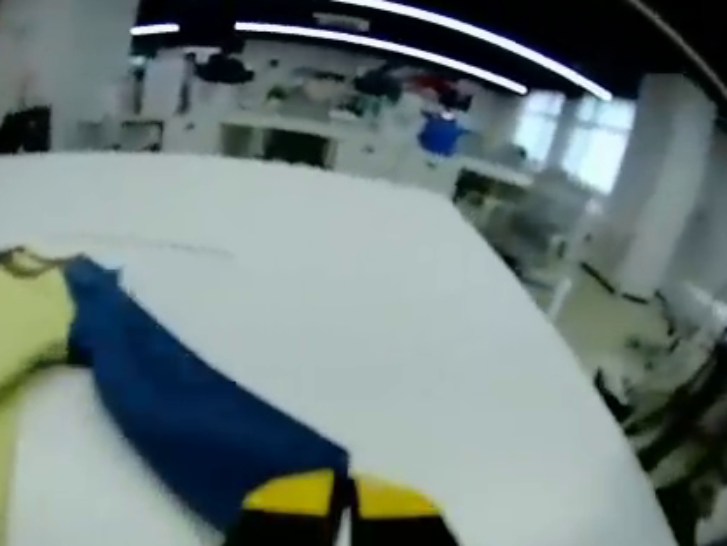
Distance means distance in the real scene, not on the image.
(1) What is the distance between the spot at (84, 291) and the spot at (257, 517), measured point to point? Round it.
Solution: 34 cm.
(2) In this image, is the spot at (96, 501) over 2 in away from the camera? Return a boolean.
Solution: True
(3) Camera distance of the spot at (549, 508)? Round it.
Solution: 20 cm.
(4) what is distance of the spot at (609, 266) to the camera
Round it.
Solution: 329 cm.
